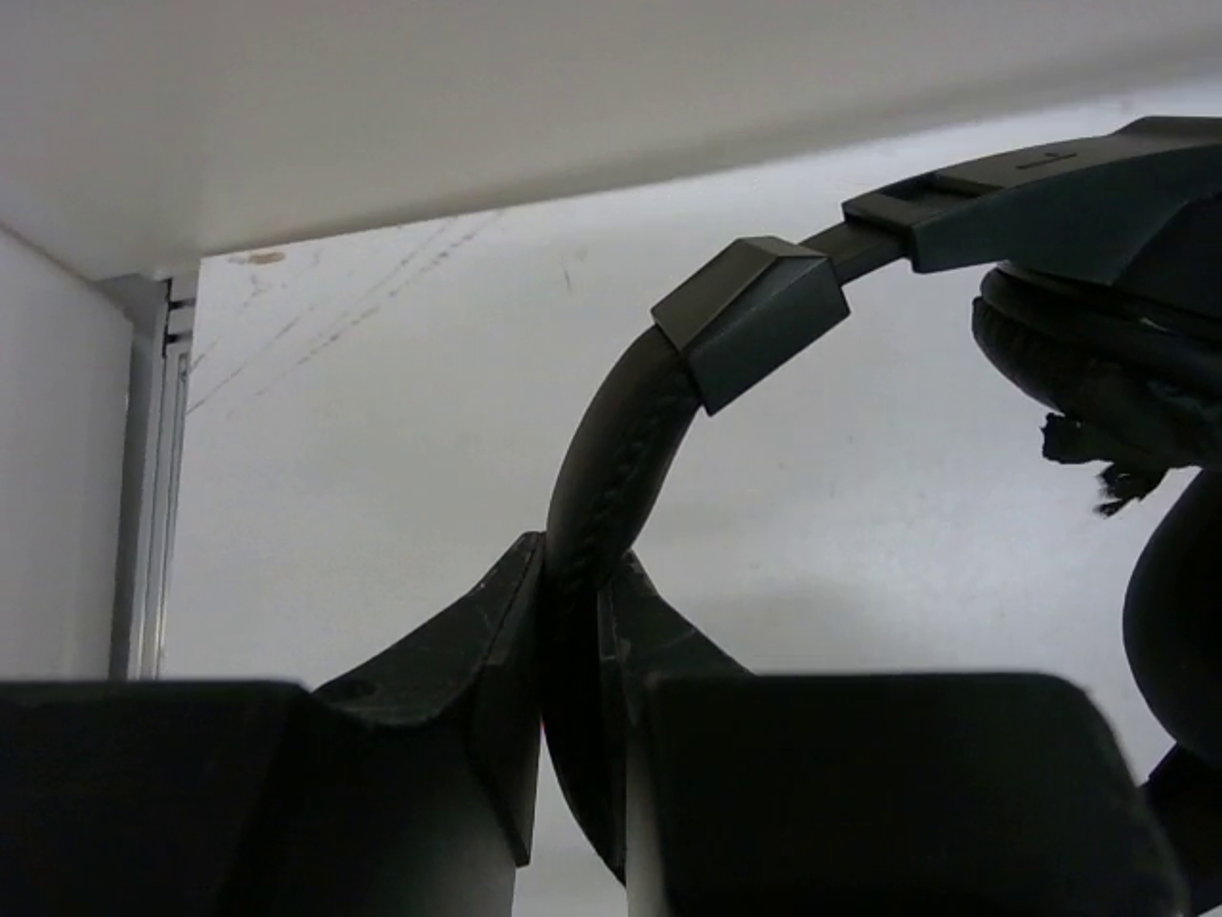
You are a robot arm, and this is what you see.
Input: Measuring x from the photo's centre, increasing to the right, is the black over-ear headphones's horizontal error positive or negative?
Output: positive
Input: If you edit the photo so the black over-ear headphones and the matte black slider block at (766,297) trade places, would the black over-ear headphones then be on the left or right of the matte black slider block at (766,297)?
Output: left
